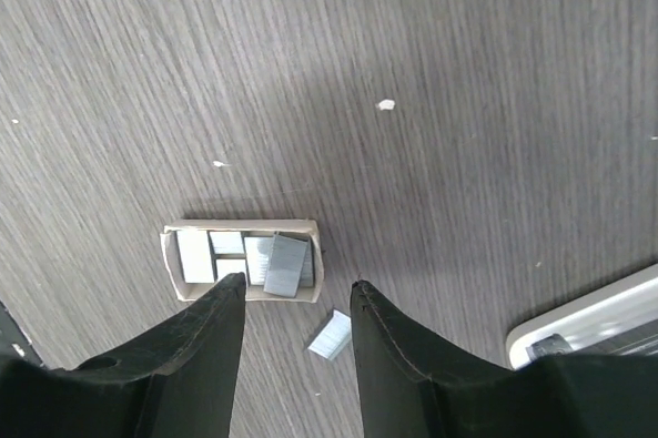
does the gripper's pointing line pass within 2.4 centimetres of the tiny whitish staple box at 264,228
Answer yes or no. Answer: yes
